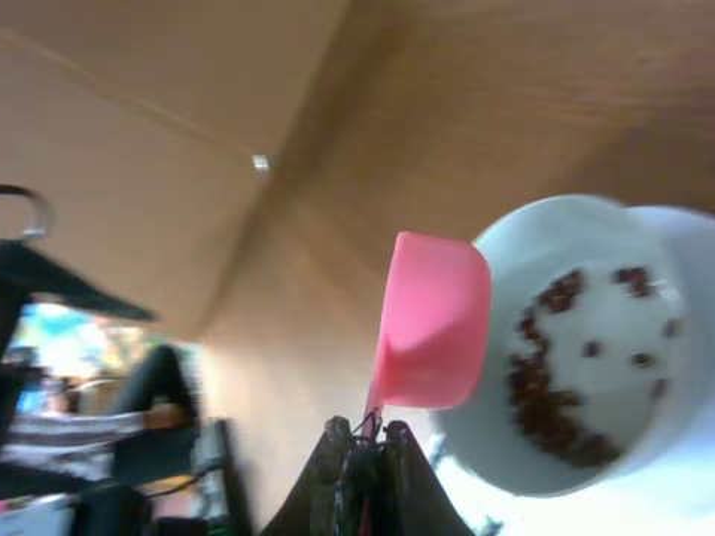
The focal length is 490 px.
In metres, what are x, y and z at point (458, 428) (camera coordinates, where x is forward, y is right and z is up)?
(0.212, 0.045, -0.071)

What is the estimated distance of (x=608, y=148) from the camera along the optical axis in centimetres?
29.1

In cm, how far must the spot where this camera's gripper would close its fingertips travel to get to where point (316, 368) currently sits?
43.1

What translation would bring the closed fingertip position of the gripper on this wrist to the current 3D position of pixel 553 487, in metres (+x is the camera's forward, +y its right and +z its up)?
(0.073, 0.066, -0.043)

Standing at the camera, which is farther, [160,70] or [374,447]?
[160,70]

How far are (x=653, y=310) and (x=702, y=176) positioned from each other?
9.4 cm

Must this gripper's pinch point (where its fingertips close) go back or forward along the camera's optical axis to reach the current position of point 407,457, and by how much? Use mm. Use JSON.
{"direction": "back", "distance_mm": 19}

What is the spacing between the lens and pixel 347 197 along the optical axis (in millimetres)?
595

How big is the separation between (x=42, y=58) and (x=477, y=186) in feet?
2.48

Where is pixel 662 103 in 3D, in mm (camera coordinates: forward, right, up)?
(270, 176, 95)

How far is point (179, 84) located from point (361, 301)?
59.2cm

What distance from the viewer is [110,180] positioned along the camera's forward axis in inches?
34.08

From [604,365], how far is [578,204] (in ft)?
0.23

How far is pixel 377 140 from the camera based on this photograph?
57.9 cm

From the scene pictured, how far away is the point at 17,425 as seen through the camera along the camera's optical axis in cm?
28.5

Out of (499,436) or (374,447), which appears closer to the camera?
(374,447)

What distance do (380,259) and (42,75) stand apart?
0.67 m

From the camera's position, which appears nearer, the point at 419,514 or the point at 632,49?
the point at 419,514

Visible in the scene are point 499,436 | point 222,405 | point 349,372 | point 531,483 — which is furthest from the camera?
point 222,405

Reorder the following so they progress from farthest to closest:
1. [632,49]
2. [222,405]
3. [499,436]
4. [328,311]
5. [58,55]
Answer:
[58,55]
[222,405]
[328,311]
[632,49]
[499,436]

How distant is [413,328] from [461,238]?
0.29 m

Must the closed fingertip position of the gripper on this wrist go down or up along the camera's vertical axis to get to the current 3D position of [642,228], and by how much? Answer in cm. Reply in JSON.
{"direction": "up", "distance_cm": 4.8}

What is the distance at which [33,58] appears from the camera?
2.535 ft

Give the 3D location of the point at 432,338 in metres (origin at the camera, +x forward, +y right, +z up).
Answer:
(0.105, 0.017, -0.015)

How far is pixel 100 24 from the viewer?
2.567 ft

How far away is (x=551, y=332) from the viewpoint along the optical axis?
230 millimetres

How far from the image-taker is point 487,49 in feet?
1.45
